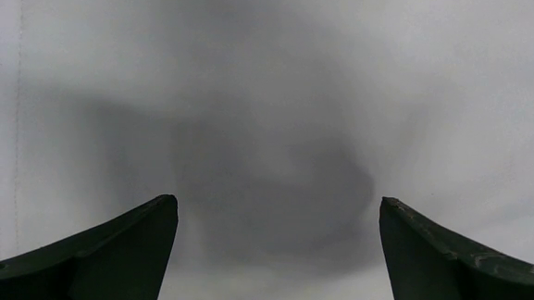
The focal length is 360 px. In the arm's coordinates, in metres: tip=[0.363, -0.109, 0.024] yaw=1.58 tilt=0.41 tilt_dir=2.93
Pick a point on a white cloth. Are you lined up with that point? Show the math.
White cloth: at (279, 81)
Going straight down, the gripper lands at: (274, 191)
Gap right in the image ≈ 0.002 m
Gap up in the image ≈ 0.049 m
Image right, in the arm's axes = (cos(yaw), sin(yaw)) = (cos(1.58), sin(1.58)) = (-0.009, 1.000)
Image up, in the arm's axes = (-sin(yaw), cos(yaw)) = (-1.000, -0.009)
Move = gap right × image right + gap up × image up = 0.002 × (-0.009, 1.000) + 0.049 × (-1.000, -0.009) = (-0.049, 0.002) m
Target = tip + move = (0.363, -0.109) + (-0.049, 0.002) = (0.314, -0.107) m
Distance to move = √((-0.049)² + 0.002²) = 0.049 m
Lined up (within 0.02 m)? 0.049 ≥ 0.02, so no
